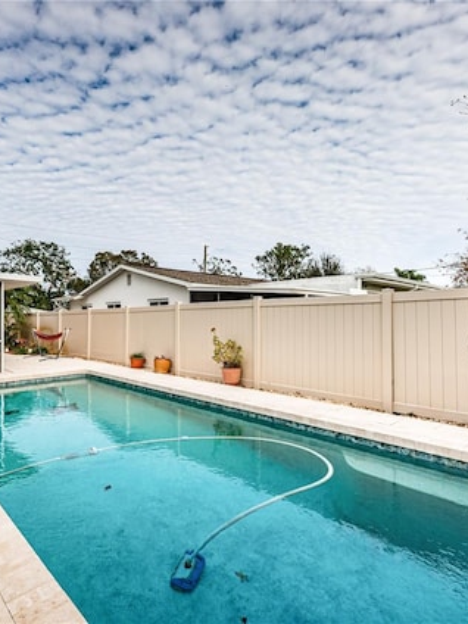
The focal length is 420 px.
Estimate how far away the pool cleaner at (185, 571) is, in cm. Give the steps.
Opposite edges: (199, 550), (177, 592)
True size ≈ 32.2 cm
Size in pixels = √((199 - 177)² + (592 - 550)²) = 47 px
Distance from the camera = focal length × true size / size in pixels = 420 × 32.2 / 47 = 287.7 cm
